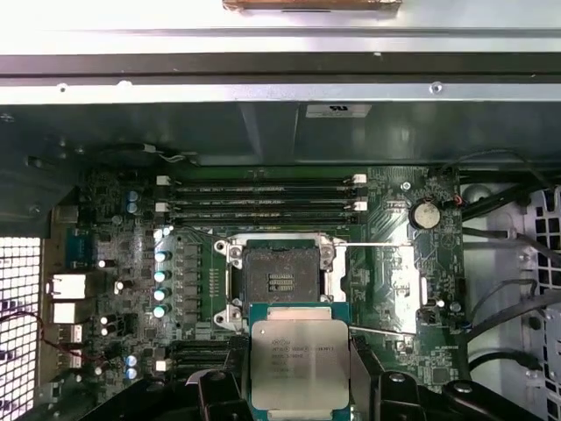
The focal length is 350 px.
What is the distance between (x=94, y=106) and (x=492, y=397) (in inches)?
6.47

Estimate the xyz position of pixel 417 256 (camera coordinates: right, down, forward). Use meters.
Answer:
(0.108, 0.033, 0.271)

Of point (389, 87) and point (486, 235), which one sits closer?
point (389, 87)

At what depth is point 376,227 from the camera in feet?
0.893

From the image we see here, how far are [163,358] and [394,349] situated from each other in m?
0.172

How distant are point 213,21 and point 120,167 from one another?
0.152 meters

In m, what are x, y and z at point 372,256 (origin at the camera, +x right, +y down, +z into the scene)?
(0.073, 0.033, 0.270)

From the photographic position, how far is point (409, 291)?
0.759 ft

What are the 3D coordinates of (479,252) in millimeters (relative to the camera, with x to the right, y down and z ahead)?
(165, 31, 285)

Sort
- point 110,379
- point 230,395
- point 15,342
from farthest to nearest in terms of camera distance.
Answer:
point 110,379 > point 15,342 > point 230,395

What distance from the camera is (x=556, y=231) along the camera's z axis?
257 mm

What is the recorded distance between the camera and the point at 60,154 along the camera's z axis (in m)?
0.208

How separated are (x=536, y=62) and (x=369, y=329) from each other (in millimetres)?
198

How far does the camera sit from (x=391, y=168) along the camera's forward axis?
276 millimetres

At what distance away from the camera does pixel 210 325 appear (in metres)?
0.266

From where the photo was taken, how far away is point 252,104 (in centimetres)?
13.2

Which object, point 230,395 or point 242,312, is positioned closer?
point 230,395

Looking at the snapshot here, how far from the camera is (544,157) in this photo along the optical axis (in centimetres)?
25.4

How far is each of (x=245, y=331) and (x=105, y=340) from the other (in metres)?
0.107

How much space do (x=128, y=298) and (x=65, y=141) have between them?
0.127 meters

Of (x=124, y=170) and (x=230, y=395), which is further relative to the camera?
(x=124, y=170)

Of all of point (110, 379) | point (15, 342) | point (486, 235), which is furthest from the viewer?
point (486, 235)

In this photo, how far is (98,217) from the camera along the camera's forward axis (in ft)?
0.894
